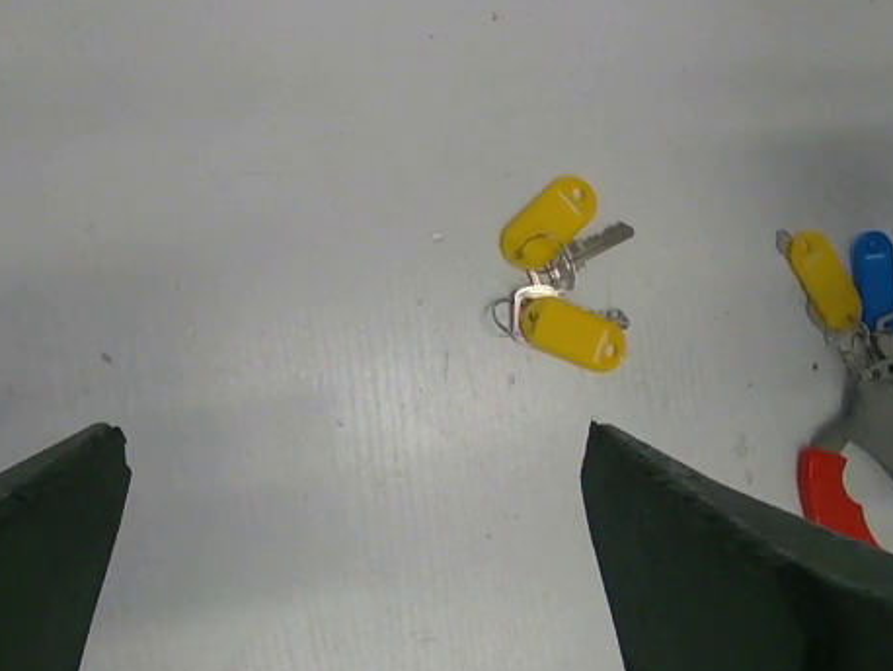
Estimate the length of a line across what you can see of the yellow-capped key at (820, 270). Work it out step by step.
Actual size ≈ 4.8 cm
Opposite edges: (800, 235), (852, 326)
Size in the image = √((852 − 800)² + (326 − 235)²) = 105 px
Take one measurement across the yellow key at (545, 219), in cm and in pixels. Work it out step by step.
Actual size ≈ 2.2 cm
Opposite edges: (529, 203), (566, 241)
Size in the image = √((566 − 529)² + (241 − 203)²) = 53 px
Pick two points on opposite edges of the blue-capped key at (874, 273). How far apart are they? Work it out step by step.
Actual size ≈ 4.1 cm
Opposite edges: (870, 231), (879, 320)
Size in the image = √((879 − 870)² + (320 − 231)²) = 89 px
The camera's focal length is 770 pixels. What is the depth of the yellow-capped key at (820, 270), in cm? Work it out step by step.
Depth = focal length × actual size ÷ size in the image = 770 × 4.8 ÷ 105 = 35.2 cm
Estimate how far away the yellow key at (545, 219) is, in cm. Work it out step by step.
Depth = focal length × actual size ÷ size in the image = 770 × 2.2 ÷ 53 = 32.0 cm
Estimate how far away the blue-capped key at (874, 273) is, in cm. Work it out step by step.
Depth = focal length × actual size ÷ size in the image = 770 × 4.1 ÷ 89 = 35.5 cm
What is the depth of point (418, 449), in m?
0.30
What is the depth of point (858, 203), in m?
0.35
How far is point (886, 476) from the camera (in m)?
0.35
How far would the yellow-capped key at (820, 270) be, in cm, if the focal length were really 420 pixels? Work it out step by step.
Depth = focal length × actual size ÷ size in the image = 420 × 4.8 ÷ 105 = 19.2 cm
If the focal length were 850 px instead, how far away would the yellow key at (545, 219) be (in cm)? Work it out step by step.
Depth = focal length × actual size ÷ size in the image = 850 × 2.2 ÷ 53 = 35.3 cm
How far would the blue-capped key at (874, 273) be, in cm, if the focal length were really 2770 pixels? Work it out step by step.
Depth = focal length × actual size ÷ size in the image = 2770 × 4.1 ÷ 89 = 127.6 cm
